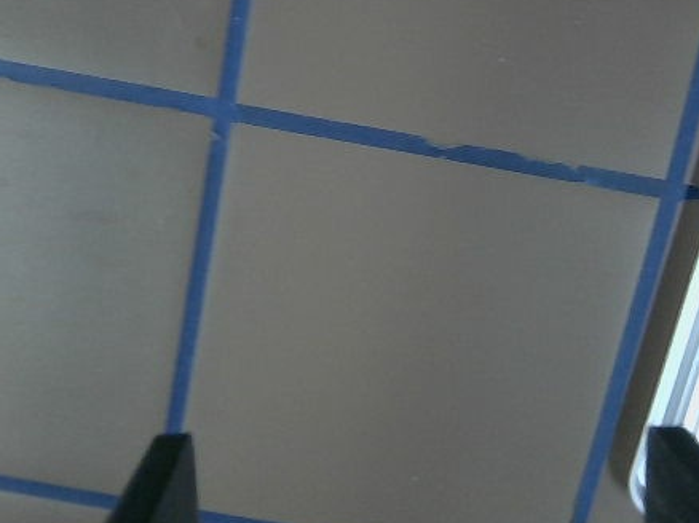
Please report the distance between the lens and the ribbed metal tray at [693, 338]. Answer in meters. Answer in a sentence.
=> The image puts the ribbed metal tray at [693, 338] at a depth of 0.405 m.
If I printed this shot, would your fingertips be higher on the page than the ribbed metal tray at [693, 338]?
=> No.
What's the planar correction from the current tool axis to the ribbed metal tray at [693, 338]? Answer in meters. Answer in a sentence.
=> The in-plane displacement from the gripper axis to the ribbed metal tray at [693, 338] amounts to 0.170 m to the right and 0.051 m down.
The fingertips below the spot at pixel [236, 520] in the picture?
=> No.
